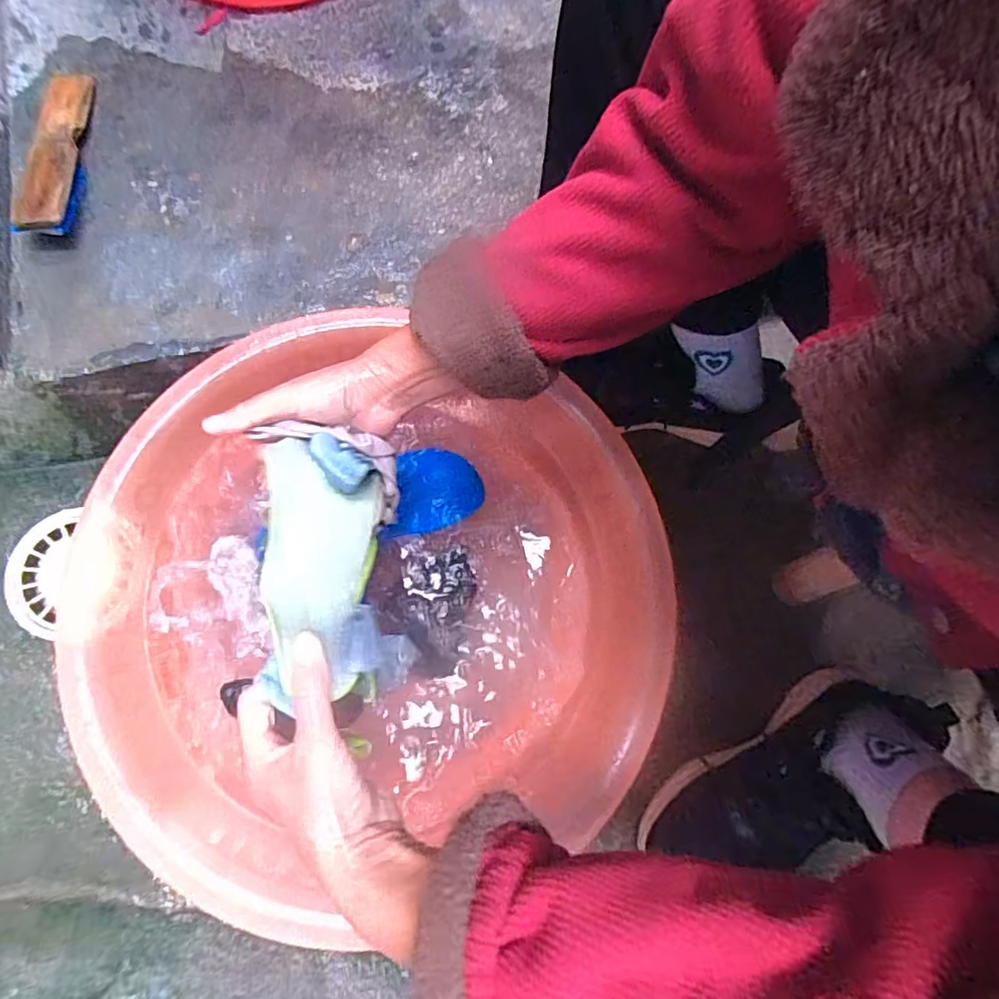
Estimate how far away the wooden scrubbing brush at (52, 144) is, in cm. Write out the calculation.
Edge pixels: (72, 73), (33, 234)
Actual size across the view ≈ 15.7 cm
Size in pixels = √((72 − 33)² + (234 − 73)²) = 166 px
Focal length ≈ 560 px
Depth = focal length × actual size / size in pixels = 560 × 15.7 / 166 = 53.0 cm
